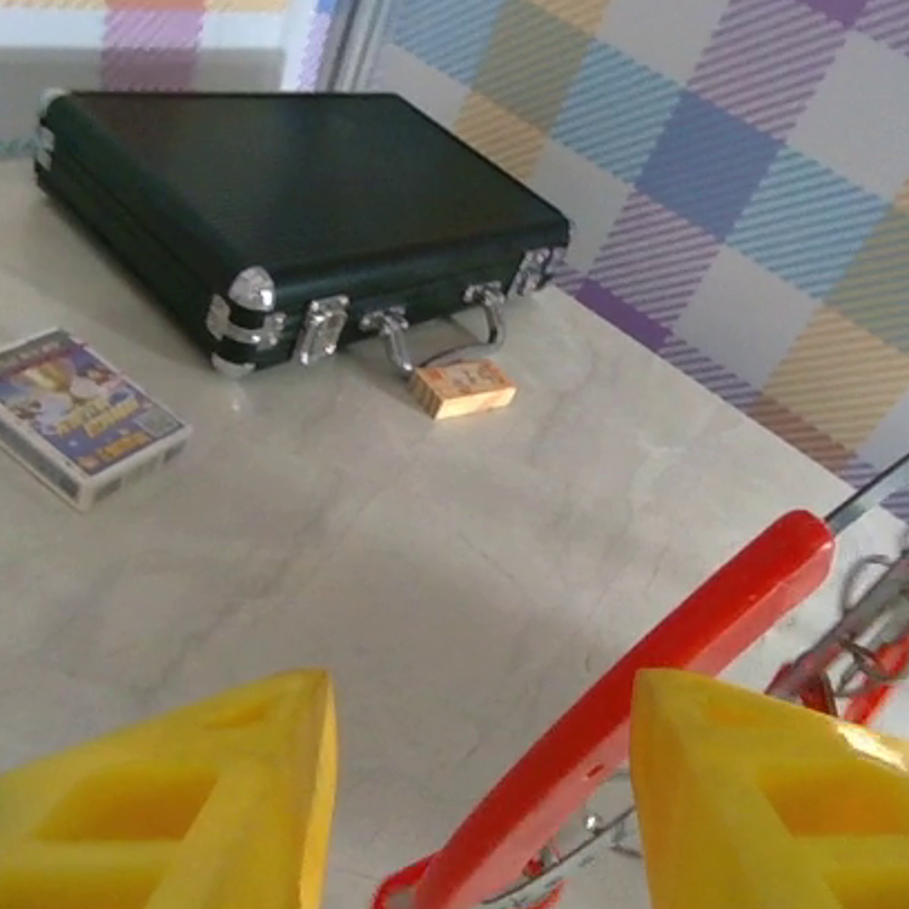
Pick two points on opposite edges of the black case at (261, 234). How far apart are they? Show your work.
True size ≈ 31.1 cm
Edge pixels: (91, 233), (568, 237)
Size in pixels = √((568 − 91)² + (237 − 233)²) = 477 px
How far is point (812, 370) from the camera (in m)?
0.690
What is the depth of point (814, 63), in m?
0.621
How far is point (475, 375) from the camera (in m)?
0.521
